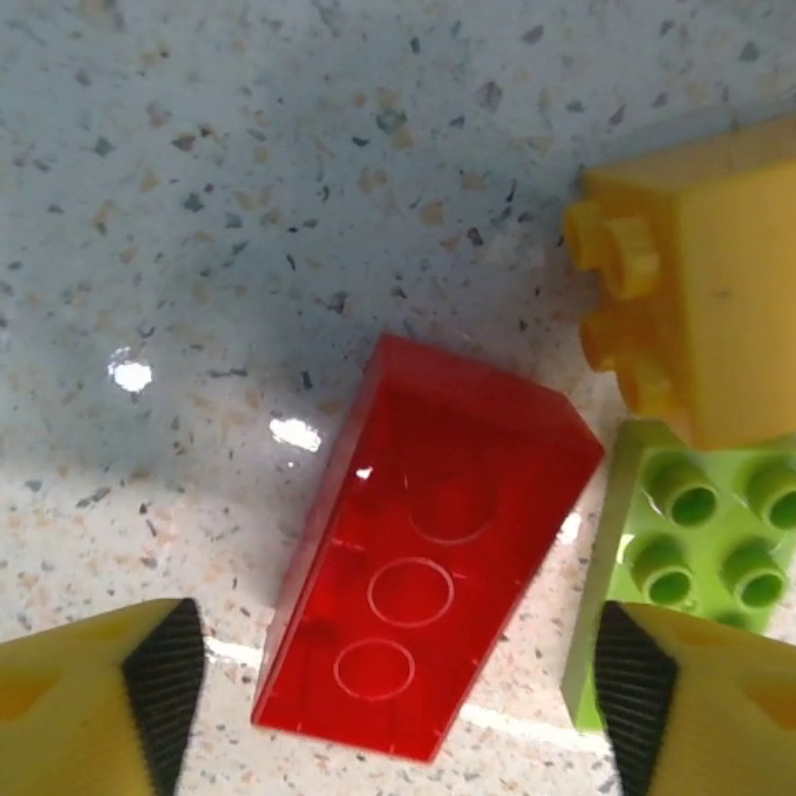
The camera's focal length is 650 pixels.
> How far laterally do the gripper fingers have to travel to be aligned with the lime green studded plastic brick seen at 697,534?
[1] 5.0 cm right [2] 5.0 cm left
[1]
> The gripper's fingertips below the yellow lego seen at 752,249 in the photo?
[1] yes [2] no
[1]
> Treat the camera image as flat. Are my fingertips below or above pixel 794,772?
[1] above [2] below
[1]
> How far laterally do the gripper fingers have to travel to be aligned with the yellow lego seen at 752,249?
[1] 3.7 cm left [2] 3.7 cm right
[2]
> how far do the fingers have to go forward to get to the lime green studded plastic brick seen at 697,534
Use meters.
0.019 m
